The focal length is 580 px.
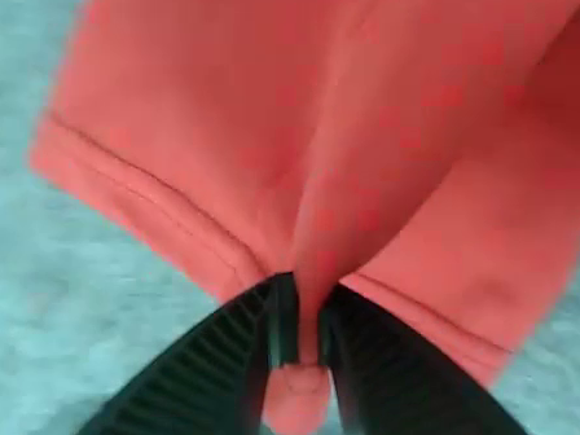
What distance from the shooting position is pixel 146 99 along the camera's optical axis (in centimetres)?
16.9

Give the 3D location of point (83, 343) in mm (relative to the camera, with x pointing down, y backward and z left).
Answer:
(45, -219, 74)

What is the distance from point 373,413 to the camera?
90 millimetres

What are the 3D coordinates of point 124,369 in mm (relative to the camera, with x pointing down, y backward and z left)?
(54, -217, 58)

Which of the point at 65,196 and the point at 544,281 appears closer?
the point at 544,281

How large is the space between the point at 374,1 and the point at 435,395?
0.323 ft

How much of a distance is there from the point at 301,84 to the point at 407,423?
0.10m

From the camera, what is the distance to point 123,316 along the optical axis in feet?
0.69

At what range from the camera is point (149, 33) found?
162 millimetres

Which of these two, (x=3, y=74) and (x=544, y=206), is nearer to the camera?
(x=544, y=206)

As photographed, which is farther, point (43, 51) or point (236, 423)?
point (43, 51)

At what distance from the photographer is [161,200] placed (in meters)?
0.18

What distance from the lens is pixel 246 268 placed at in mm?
175

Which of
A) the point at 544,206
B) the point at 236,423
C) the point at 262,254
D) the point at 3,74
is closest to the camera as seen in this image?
the point at 236,423

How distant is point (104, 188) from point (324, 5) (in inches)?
3.40

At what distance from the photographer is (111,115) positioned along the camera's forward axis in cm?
17.5

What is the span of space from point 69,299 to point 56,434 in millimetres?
61

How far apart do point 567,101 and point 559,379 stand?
0.287 feet

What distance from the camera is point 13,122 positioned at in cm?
20.0

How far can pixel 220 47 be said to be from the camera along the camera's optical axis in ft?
0.52

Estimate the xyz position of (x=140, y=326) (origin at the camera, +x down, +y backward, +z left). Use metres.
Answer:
(0.038, -0.210, 0.052)

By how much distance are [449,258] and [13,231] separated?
0.490 ft

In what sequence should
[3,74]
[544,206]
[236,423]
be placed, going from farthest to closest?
[3,74] > [544,206] > [236,423]
